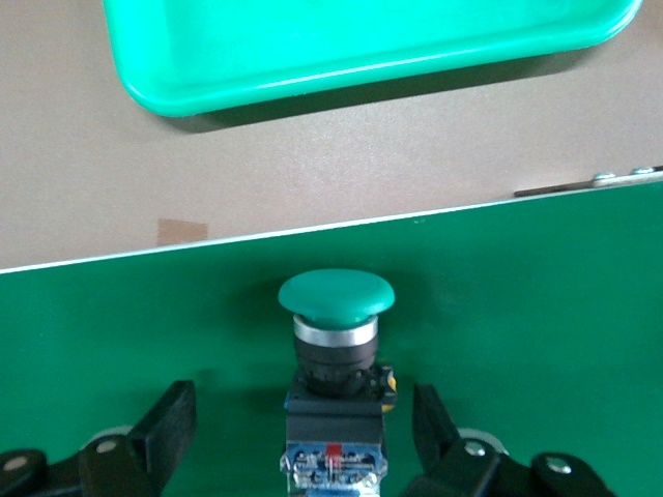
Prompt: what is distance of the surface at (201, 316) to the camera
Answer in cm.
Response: 16.0

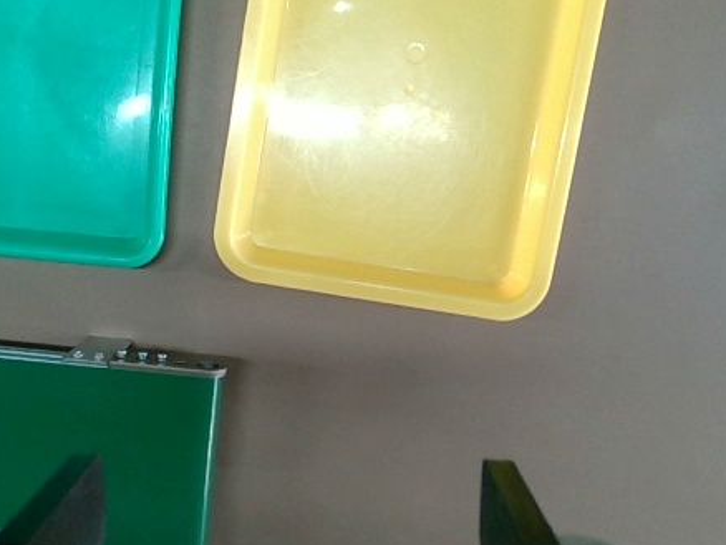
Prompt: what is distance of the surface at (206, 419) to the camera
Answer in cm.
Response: 46.7

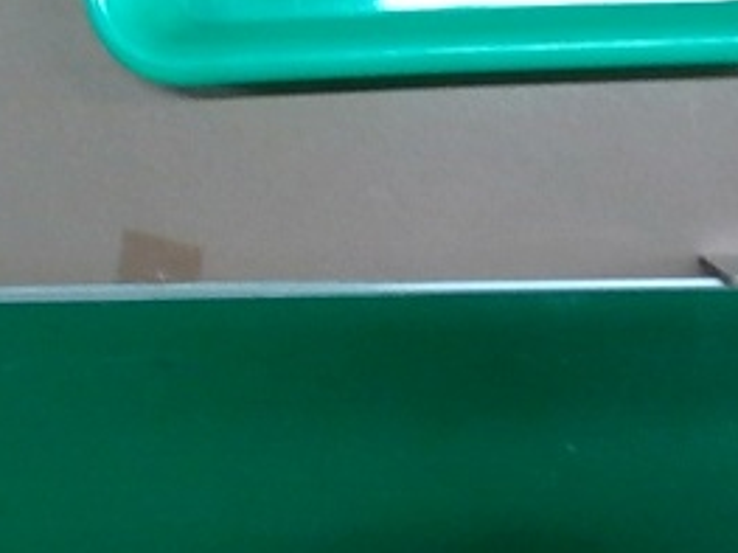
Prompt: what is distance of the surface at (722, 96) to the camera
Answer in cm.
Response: 34.8

